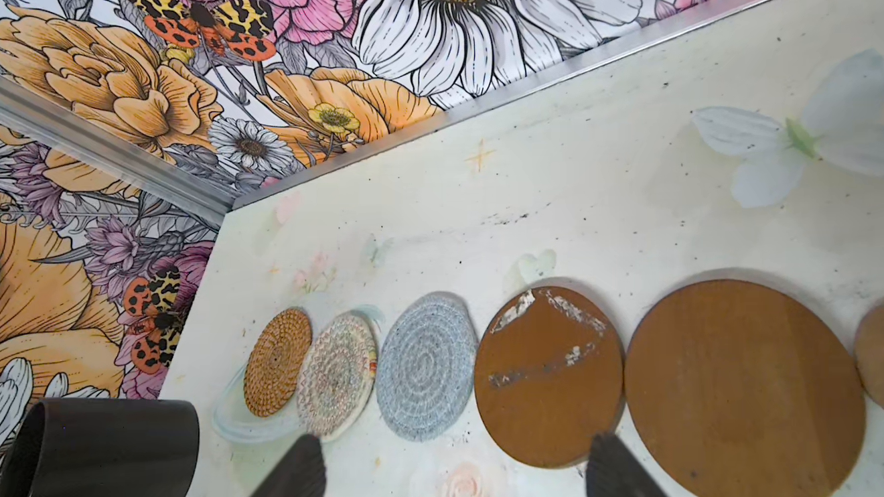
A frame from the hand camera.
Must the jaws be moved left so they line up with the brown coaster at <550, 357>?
no
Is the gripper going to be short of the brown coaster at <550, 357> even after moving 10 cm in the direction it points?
yes
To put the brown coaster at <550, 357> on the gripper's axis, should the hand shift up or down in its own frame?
down
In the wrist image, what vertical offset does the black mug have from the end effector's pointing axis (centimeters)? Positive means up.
-18.7
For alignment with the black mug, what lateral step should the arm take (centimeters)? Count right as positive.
-22.9
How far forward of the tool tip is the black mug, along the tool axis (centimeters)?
13.1
